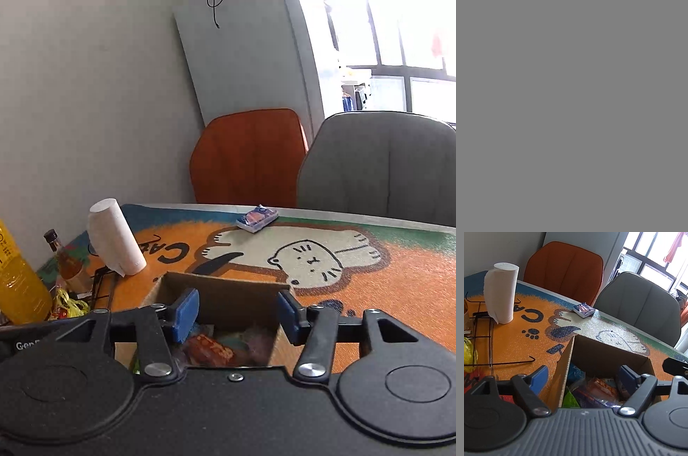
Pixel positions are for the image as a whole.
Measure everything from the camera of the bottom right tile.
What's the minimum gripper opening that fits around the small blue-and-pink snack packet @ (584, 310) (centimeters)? Best guess: 6.4 cm.
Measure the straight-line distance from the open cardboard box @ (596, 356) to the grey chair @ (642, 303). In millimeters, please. It comes to 558 mm.
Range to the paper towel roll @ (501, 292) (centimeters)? I'd estimate 28.1 cm.
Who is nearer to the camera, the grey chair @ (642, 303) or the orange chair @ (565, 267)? The closer one is the grey chair.
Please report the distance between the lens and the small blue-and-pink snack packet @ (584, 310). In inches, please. Close to 19.5 in.
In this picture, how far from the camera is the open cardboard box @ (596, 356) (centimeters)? 26.9 cm or so.
